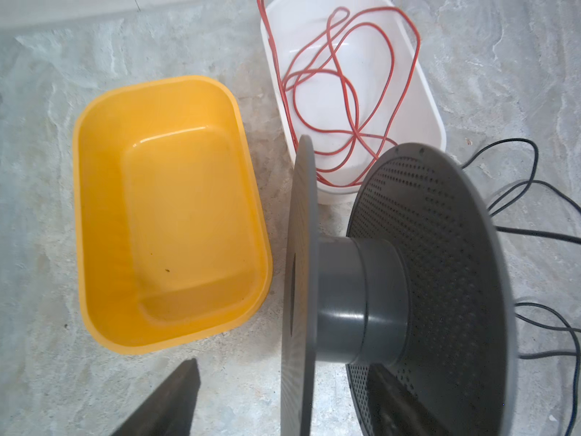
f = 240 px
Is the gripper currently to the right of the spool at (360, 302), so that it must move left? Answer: nope
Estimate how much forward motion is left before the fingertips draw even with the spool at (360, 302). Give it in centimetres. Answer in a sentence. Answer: Measured along the approach axis, the fingertips are short of the spool at (360, 302) by 4.1 centimetres.
